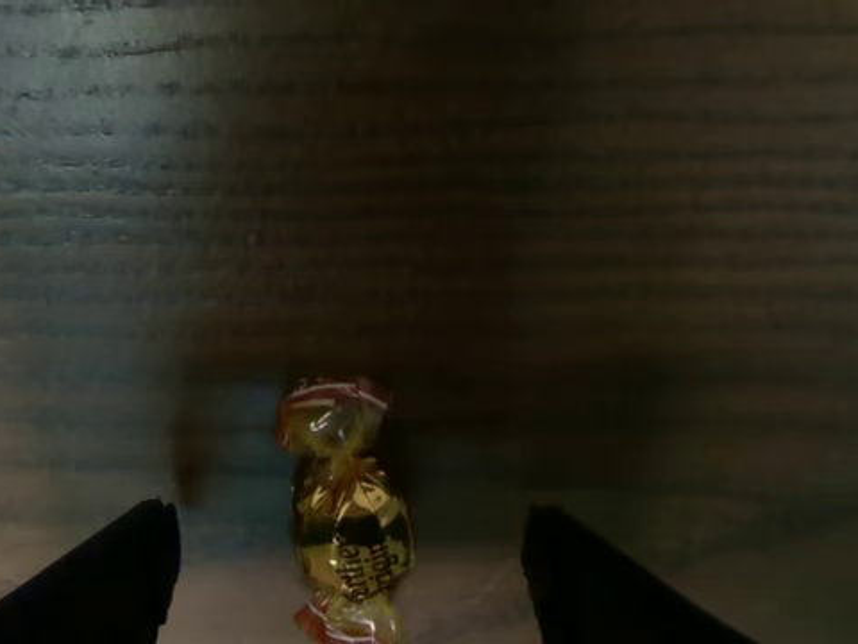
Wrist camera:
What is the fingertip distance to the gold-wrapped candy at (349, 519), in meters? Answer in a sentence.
The Euclidean distance from the gripper fingertips to the gold-wrapped candy at (349, 519) is 0.007 m.
